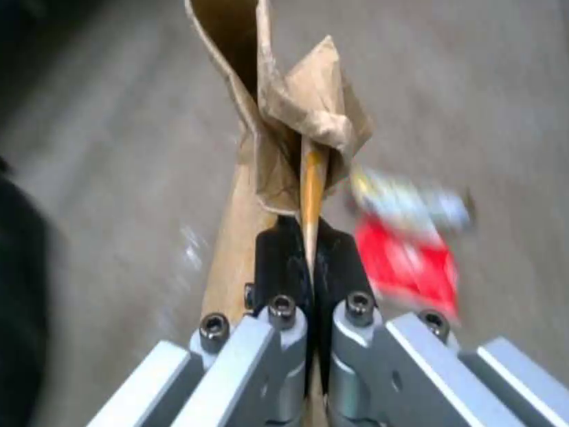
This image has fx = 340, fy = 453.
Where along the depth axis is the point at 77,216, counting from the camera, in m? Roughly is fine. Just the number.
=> 0.68
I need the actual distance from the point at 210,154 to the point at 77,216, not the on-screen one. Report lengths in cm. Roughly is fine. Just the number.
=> 29
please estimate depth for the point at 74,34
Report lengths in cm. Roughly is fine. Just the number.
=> 106
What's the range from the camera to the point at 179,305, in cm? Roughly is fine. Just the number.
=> 56
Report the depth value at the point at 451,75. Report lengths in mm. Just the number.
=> 771
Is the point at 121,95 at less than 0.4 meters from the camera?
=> No
